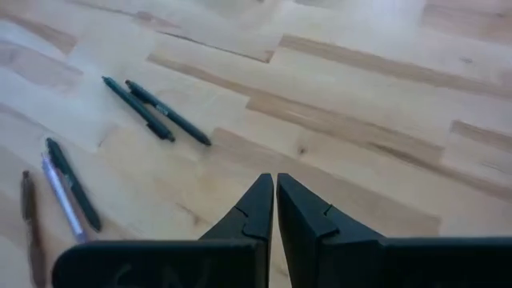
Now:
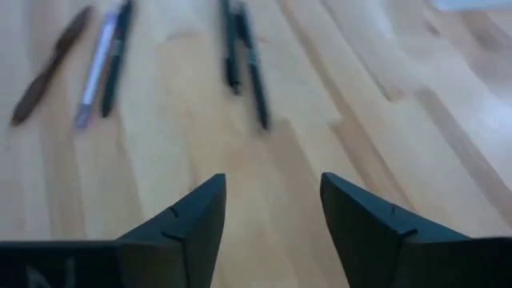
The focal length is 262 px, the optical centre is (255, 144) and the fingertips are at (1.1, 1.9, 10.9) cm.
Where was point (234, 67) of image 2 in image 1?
[157, 126]
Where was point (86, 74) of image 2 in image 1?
[63, 216]
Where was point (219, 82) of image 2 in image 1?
[155, 142]
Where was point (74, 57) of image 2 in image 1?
[44, 213]
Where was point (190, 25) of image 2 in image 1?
[105, 121]
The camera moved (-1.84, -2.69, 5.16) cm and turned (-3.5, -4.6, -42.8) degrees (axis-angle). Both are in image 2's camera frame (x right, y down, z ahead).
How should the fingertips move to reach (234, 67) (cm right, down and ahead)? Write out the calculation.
Match in image 1: (157, 126)
Lens distortion: small
Corrected for the turn = (157, 126) rotated by (3.5, 4.6, 42.8) degrees = (221, 58)
Shift in x = 221 - 234 = -13 px
Pixels from centre = 221 - 255 = -34 px
Depth = (focal length · move right - pixels from centre · move ahead) / shift = (262 · (-1.84) - (-34) · 5.16) / (-13) = (-482.08 - (-175.44)) / (-13) = -306.64 / (-13) = 23.6 cm
Right of the camera = (x - centre x) · depth / focal length = (234 - 255) · 23.6 / 262 = -1.9 cm
Down from the camera = (y - centre y) · depth / focal length = (67 - 144) · 23.6 / 262 = -6.9 cm
From the fingertips = (right, down, depth) - fingertips = (-1.9, -6.9, 23.6) - (1.1, 1.9, 10.9) = (-3.0, -8.8, 12.7) cm
Would closing now pinch that exact spot? no
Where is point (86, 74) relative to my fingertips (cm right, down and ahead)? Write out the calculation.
Match in image 1: (63, 216)
Lens distortion: small
Corrected for the turn = (63, 216) rotated by (3.5, 4.6, 42.8) degrees = (99, 63)
Shift in x = 99 - 86 = 13 px
Pixels from centre = 99 - 255 = -156 px
Depth = (focal length · move right - pixels from centre · move ahead) / shift = (262 · (-1.84) - (-156) · 5.16) / 13 = (-482.08 - (-804.96)) / 13 = 322.88 / 13 = 24.8 cm
Right of the camera ≈ -16.3 cm
Down from the camera ≈ -6.7 cm
From the fingertips = (right, down, depth) - fingertips = (-16.3, -6.7, 24.8) - (1.1, 1.9, 10.9) = (-17.4, -8.6, 13.9) cm
Would closing now pinch that exact spot? no
